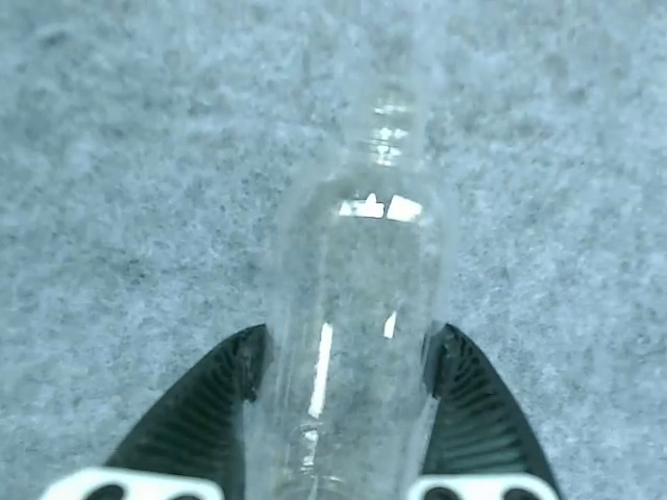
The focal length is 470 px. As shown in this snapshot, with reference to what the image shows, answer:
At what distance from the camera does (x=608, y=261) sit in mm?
130

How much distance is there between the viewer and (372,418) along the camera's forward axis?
0.417 ft

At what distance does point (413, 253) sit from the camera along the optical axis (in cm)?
11.7

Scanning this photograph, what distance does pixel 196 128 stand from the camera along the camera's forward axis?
112 millimetres

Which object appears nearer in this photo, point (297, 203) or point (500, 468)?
point (500, 468)

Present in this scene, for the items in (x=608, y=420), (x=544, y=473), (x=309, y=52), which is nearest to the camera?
(x=544, y=473)

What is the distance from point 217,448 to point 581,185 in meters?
0.107

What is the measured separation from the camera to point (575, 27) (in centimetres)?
11.4

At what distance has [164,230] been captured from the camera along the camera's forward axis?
0.117 m

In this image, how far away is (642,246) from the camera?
0.129 meters

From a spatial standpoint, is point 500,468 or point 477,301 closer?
point 500,468

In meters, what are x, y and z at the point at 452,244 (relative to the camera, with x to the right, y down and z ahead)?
(0.028, -0.002, 0.122)

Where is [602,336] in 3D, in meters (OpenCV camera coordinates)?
(0.074, 0.025, 0.135)

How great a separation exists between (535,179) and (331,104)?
56 millimetres

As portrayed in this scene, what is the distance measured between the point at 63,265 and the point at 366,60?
0.295 ft

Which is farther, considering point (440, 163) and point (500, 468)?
point (440, 163)

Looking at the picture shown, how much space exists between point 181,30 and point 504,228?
9.2cm

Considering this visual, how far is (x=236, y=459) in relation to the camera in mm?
84

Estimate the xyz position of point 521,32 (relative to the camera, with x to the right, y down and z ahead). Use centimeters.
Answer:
(4.2, -5.2, 11.3)

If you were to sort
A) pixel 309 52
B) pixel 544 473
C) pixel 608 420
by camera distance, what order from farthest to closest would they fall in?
pixel 608 420 > pixel 309 52 > pixel 544 473

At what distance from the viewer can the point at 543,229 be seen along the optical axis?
0.412ft

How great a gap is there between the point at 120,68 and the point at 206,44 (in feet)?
0.067

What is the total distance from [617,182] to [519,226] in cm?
2.8
